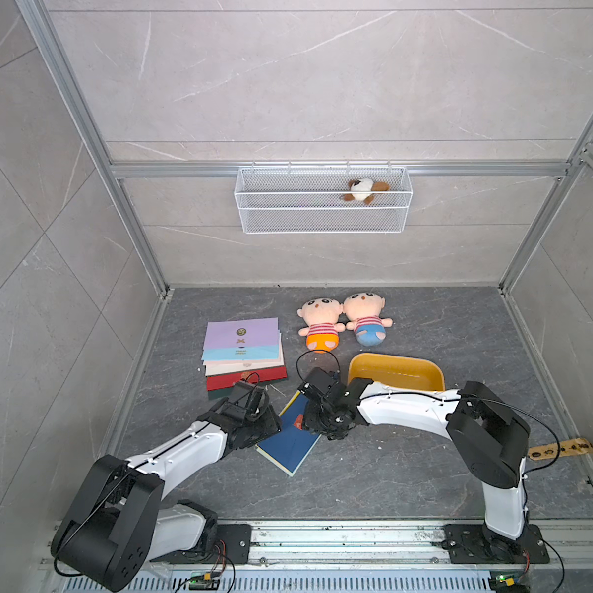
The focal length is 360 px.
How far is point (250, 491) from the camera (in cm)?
82.0
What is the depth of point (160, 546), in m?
0.530
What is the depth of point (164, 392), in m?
0.983
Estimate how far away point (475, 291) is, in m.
1.218
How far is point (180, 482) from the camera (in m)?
0.533
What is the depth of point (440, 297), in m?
1.201
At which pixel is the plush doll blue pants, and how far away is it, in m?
(364, 310), 1.067 m
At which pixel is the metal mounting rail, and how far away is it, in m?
(279, 547), 0.761 m
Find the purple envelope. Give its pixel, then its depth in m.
(250, 331), 1.104 m
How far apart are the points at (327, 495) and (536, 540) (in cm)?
43.9
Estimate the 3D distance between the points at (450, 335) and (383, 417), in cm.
58.2
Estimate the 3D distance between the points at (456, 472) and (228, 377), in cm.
62.7
